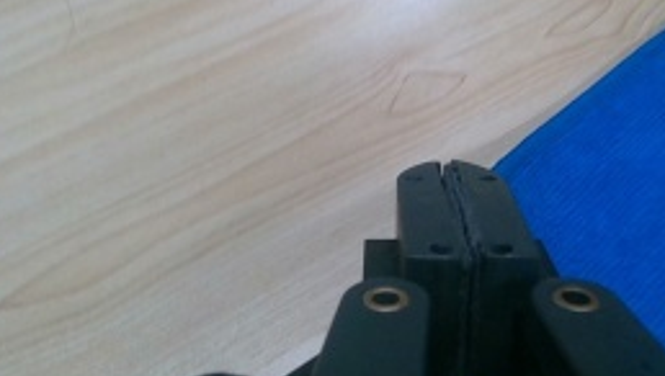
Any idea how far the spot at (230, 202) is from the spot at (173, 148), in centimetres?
2.8
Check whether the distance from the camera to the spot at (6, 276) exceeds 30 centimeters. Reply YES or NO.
NO
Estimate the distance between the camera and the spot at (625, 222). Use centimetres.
15.8
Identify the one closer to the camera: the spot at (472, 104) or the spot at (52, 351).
spot at (52, 351)
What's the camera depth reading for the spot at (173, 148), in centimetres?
18.4
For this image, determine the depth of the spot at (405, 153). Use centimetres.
17.7
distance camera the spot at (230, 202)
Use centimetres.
17.3
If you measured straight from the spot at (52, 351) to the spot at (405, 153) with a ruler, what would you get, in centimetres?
11.3
